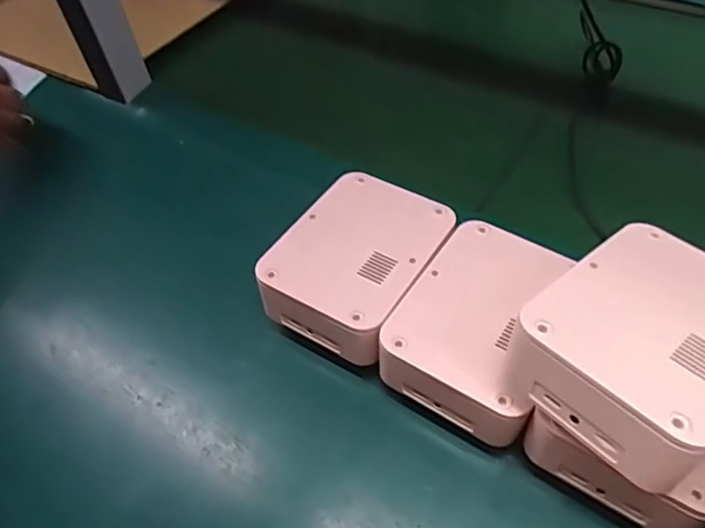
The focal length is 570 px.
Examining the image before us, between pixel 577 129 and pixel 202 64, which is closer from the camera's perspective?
pixel 577 129

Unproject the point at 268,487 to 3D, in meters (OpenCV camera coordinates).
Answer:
(-0.053, 0.140, 0.357)

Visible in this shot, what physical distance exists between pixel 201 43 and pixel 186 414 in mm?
461

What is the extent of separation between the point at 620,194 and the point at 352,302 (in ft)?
0.849

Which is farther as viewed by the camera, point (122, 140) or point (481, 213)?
point (122, 140)

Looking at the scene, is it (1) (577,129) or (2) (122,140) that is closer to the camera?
(1) (577,129)

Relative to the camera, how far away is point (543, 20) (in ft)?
2.563

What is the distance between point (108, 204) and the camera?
1.993 feet

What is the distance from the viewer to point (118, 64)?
57.2 centimetres

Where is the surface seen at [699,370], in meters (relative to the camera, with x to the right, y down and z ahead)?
(0.157, 0.048, 0.257)

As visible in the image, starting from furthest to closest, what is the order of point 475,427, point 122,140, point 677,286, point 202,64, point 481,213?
point 202,64 > point 122,140 > point 481,213 > point 475,427 > point 677,286

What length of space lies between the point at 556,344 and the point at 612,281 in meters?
0.058

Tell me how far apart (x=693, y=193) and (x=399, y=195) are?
0.782ft

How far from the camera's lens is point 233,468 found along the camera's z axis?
36.7 cm

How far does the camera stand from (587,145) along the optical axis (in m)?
0.500

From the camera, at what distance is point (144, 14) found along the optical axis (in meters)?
0.682

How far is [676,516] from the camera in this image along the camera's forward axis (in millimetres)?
292

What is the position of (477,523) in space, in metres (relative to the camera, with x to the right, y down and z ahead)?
(0.074, 0.153, 0.337)

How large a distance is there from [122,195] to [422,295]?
1.329 ft

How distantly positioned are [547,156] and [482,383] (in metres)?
0.264

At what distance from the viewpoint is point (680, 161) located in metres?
0.465

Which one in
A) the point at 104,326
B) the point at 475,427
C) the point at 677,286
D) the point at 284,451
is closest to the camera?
the point at 677,286

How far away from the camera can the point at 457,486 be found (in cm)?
34.9
